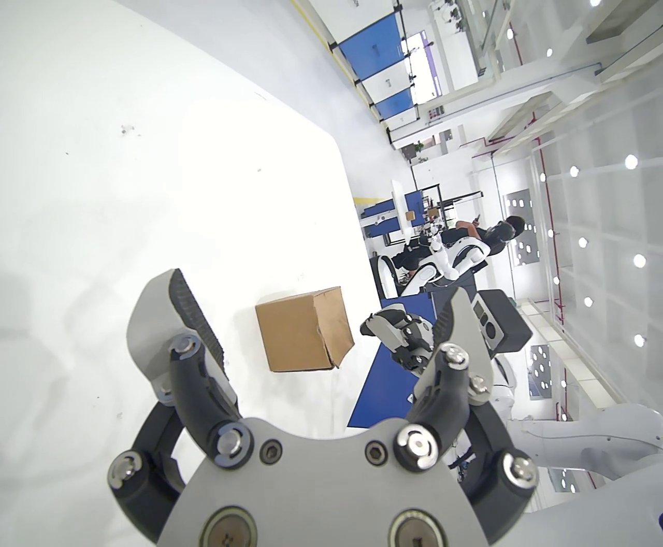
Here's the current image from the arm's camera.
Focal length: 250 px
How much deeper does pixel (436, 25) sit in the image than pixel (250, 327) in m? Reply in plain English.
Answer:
It's 4.203m farther away.
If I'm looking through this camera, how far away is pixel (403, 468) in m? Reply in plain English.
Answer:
Approximately 0.055m.
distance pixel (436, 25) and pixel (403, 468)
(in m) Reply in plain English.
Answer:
It comes to 7.091m.
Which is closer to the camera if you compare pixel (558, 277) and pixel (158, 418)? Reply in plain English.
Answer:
Pixel (158, 418), I think.
